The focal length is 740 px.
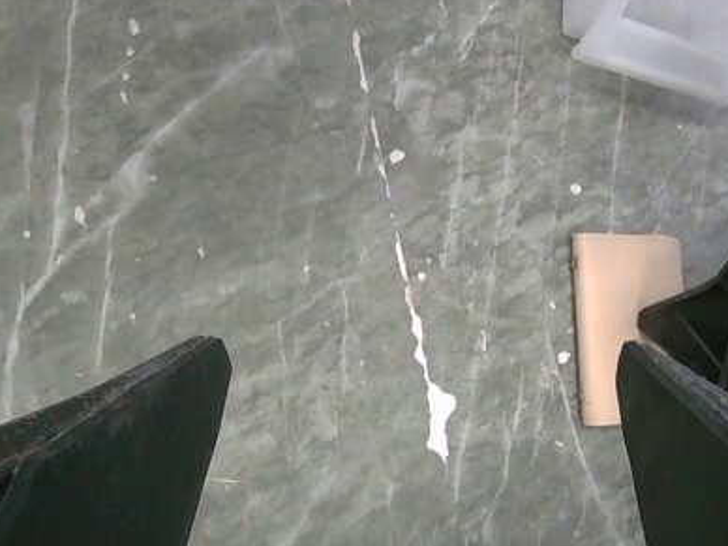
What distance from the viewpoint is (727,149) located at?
459 mm

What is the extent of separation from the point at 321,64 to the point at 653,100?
0.216 metres

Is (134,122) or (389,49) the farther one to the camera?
(389,49)

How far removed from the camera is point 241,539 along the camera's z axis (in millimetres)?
320

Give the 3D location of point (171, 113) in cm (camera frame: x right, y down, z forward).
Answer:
(-8.1, -6.8, 32.1)

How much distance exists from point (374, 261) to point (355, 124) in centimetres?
6.6

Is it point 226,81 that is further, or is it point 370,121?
point 370,121

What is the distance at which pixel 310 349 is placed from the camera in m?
0.338

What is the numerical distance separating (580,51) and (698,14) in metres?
0.125

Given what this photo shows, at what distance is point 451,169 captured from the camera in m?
0.374

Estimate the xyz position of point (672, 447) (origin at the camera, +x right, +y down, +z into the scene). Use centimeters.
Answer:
(4.7, 2.7, 10.8)

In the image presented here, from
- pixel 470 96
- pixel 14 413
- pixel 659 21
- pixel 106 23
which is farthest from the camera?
pixel 659 21

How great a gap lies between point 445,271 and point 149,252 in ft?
0.459

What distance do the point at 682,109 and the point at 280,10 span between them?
260 mm

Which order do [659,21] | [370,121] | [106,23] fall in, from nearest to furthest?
[106,23] < [370,121] < [659,21]

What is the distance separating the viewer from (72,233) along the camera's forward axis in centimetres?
30.3

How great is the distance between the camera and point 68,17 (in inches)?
12.12

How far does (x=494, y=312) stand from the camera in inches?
14.88

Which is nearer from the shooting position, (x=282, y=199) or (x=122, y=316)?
(x=122, y=316)

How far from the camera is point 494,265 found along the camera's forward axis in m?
0.380

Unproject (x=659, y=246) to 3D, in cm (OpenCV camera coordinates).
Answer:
(17.4, -1.6, 41.6)

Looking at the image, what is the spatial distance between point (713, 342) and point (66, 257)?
0.290 metres

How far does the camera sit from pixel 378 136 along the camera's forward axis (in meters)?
0.359
